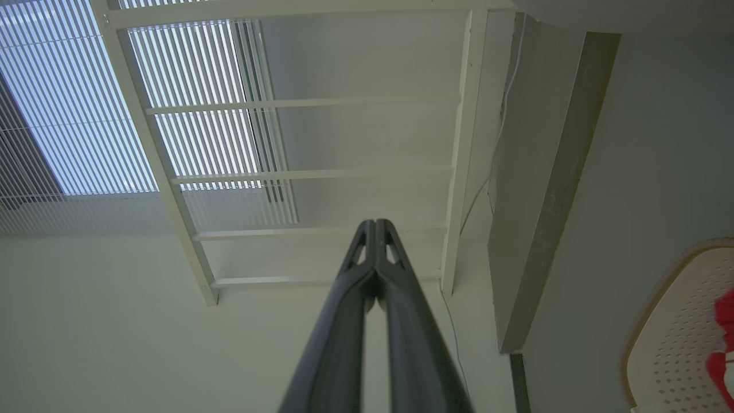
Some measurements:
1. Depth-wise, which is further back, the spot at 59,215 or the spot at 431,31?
The spot at 59,215.
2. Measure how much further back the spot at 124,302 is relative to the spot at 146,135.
Around 0.271 m.
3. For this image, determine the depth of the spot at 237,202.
Around 1.035 m.
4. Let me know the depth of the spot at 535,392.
Around 0.849 m.
